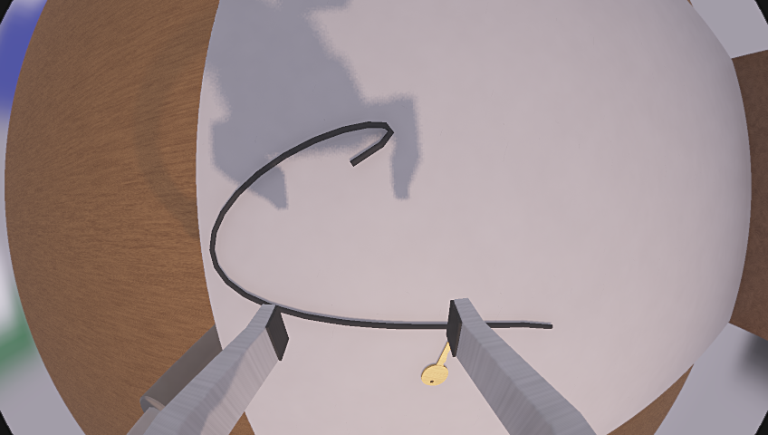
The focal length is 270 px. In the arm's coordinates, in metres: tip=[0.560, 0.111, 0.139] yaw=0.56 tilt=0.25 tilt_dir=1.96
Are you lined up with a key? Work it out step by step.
Key: at (436, 370)
Going straight down, the gripper lands at: (365, 264)
Offset right in the picture: about 0.064 m
Offset up in the picture: about -0.117 m
Picture right, in the arm's axes = (cos(yaw), sin(yaw)) = (cos(0.56), sin(0.56)) = (0.847, 0.531)
Picture up, in the arm's axes = (-sin(yaw), cos(yaw)) = (-0.531, 0.847)
Move = offset right * picture right + offset up * picture up = 0.064 * (0.847, 0.531) + (-0.117) * (-0.531, 0.847) = (0.116, -0.065) m
Goal = tip + move = (0.560, 0.111) + (0.116, -0.065) = (0.676, 0.046) m
Length of the move = sqrt(0.116^2 + (-0.065)^2) = 0.133 m
Lined up (within 0.02 m)? 0.133 >= 0.02, so no
